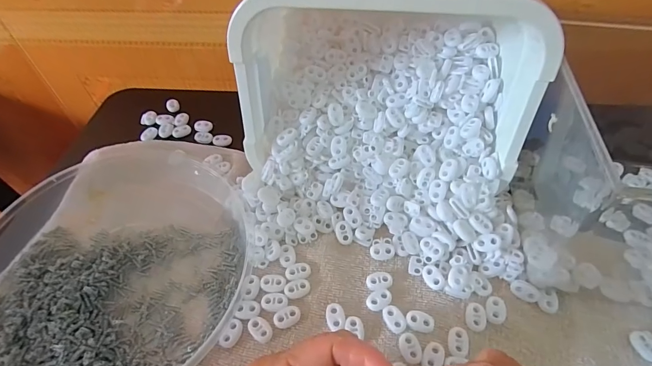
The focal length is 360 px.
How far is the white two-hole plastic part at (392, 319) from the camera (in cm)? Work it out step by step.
Edges: (387, 305), (401, 333)
True size ≈ 2.5 cm
Apparent size = √((401 - 387)² + (333 - 305)²) = 31 px
Distance = focal length · true size / apparent size = 360 · 2.5 / 31 = 29.0 cm
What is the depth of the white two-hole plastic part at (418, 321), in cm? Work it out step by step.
Edges: (406, 321), (434, 321)
True size ≈ 2.3 cm
Apparent size = 434 - 406 = 28 px
Distance = focal length · true size / apparent size = 360 · 2.3 / 28 = 29.6 cm
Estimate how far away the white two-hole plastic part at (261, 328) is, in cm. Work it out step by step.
Edges: (251, 318), (268, 341)
True size ≈ 2.3 cm
Apparent size = √((268 - 251)² + (341 - 318)²) = 29 px
Distance = focal length · true size / apparent size = 360 · 2.3 / 29 = 28.6 cm
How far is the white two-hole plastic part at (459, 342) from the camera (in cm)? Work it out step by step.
Edges: (458, 326), (458, 357)
True size ≈ 2.4 cm
Apparent size = 357 - 326 = 31 px
Distance = focal length · true size / apparent size = 360 · 2.4 / 31 = 27.9 cm
